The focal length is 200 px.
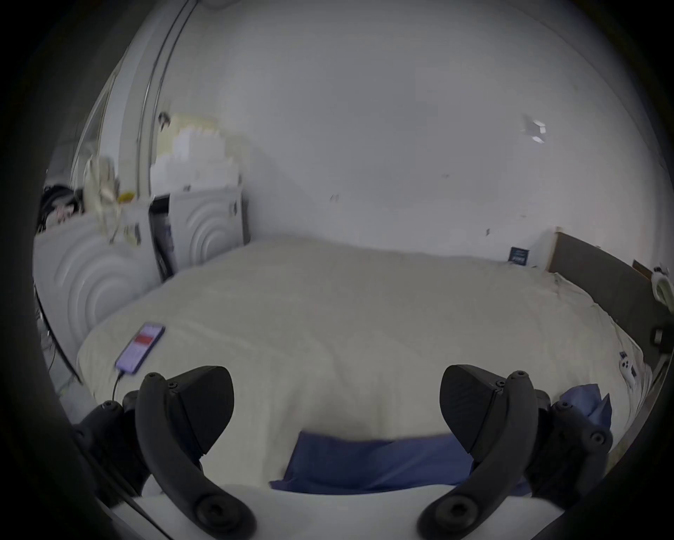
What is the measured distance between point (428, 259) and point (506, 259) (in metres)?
0.66

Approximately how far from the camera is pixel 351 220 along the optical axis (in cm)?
117.3

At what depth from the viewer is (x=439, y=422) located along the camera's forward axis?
0.23 metres

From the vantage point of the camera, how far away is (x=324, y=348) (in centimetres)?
39.5

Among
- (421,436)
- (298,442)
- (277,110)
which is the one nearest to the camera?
(298,442)

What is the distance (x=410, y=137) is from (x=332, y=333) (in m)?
1.10

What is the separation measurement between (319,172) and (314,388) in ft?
3.71

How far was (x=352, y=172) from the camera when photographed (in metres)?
1.06

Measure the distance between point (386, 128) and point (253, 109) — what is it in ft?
3.00

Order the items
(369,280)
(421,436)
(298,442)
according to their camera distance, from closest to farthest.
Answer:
(298,442)
(421,436)
(369,280)

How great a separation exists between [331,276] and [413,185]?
2.450 ft

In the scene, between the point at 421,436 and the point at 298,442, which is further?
the point at 421,436

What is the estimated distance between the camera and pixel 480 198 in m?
0.94

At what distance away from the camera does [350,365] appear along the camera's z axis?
0.36 m

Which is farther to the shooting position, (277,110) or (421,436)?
(277,110)

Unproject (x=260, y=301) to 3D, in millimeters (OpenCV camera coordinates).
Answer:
(-218, 86, 537)

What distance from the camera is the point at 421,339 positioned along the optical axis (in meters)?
0.42

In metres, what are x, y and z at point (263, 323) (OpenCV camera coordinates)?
(-0.179, 0.128, 0.451)

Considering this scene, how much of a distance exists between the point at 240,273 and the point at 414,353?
0.62 m

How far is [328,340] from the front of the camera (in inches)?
16.46

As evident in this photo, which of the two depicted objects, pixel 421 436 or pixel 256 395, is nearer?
pixel 421 436

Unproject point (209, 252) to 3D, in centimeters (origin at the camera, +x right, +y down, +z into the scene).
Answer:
(-68.7, -9.6, 92.7)

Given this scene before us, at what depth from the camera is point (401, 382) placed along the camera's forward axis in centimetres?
31.8
